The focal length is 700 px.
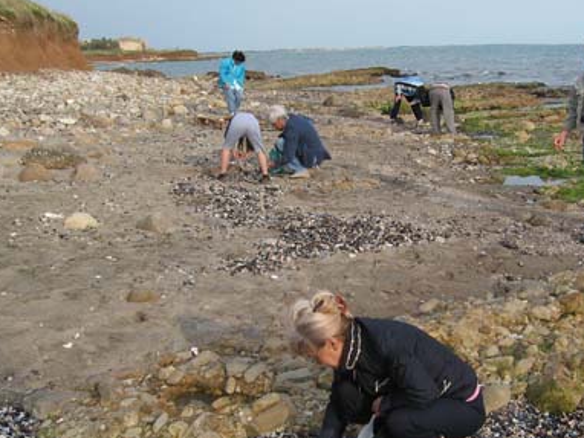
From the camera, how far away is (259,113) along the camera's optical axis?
23.1m

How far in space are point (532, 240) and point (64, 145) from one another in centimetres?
902

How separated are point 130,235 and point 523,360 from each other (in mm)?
5458

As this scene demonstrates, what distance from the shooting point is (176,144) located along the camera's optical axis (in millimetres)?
15763

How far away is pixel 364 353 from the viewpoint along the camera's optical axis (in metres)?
3.74

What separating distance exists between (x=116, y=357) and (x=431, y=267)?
154 inches

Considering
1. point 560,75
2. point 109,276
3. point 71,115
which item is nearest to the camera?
point 109,276

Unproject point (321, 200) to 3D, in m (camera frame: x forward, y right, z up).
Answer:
(11.53, 0.50, 0.30)

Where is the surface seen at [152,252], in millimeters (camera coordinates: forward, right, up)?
(8600, -1646, -410)

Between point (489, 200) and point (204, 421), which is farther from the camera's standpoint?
point (489, 200)

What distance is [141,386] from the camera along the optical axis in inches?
220

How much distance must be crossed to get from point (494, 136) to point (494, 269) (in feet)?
44.2

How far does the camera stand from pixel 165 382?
566 centimetres

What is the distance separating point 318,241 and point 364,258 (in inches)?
30.7

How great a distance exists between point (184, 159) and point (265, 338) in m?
8.26

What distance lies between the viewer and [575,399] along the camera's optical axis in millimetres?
4942

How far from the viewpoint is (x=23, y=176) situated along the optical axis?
1141cm

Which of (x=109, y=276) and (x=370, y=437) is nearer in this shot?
(x=370, y=437)

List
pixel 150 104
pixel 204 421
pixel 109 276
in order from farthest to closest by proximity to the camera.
pixel 150 104
pixel 109 276
pixel 204 421

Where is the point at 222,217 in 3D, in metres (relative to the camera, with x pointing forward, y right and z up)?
(10.15, -0.97, 0.01)

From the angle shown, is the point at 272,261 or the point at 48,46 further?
the point at 48,46

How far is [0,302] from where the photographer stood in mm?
7110

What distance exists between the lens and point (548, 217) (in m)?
10.7
